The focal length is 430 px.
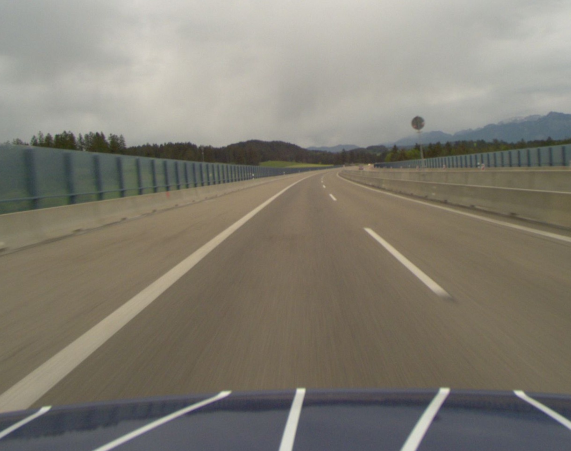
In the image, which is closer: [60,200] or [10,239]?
[10,239]

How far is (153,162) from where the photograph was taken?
2233 cm

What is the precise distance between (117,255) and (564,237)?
9.82 metres

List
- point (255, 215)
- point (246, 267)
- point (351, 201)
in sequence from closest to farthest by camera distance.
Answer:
point (246, 267), point (255, 215), point (351, 201)

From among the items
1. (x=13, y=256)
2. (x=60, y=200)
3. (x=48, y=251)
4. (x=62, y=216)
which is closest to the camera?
(x=13, y=256)

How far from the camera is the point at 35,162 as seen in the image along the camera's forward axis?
12898 mm

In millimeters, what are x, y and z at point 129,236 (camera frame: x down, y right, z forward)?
(264, -4315, 12112)

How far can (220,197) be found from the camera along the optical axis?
97.1 feet

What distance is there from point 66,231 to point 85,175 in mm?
4691

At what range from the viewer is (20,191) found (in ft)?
39.8

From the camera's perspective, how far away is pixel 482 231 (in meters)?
10.7

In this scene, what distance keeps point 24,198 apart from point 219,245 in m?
6.30

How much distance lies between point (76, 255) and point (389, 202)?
1524 centimetres

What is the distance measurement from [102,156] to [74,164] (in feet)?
6.47

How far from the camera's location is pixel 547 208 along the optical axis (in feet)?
34.6

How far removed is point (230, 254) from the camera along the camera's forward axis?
8.97m

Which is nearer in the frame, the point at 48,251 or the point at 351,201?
the point at 48,251

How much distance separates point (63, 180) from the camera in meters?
14.2

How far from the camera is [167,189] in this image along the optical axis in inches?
961

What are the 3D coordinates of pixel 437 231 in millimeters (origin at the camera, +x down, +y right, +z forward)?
(140, 3958, 10989)

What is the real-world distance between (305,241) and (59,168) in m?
8.98

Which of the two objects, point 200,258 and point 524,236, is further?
point 524,236

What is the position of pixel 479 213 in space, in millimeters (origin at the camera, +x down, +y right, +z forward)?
(-433, 6680, 14441)
